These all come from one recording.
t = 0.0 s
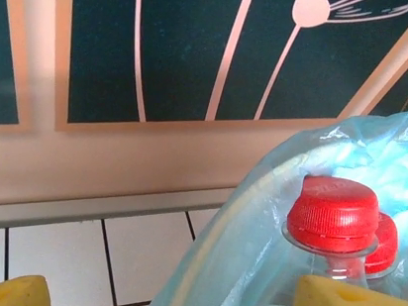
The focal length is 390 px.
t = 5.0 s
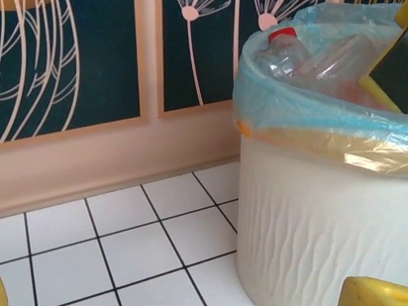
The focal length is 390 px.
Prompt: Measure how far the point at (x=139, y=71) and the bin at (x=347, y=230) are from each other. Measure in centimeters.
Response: 40.3 cm

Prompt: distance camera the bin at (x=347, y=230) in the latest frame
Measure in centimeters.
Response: 36.5 cm

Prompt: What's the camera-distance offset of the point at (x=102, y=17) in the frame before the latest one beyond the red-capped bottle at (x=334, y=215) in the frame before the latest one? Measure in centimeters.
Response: 14.9 cm

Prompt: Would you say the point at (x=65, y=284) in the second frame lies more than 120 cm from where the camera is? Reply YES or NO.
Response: NO

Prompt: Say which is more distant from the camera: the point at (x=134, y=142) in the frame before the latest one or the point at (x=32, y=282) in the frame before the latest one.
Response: The point at (x=134, y=142) in the frame before the latest one

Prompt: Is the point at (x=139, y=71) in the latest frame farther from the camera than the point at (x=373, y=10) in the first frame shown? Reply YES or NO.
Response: YES

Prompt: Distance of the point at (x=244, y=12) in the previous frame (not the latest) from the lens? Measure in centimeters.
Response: 31.5 cm

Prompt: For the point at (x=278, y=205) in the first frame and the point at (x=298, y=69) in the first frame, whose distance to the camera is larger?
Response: The point at (x=298, y=69) in the first frame

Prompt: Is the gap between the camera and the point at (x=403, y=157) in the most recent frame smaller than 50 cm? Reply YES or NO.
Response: YES

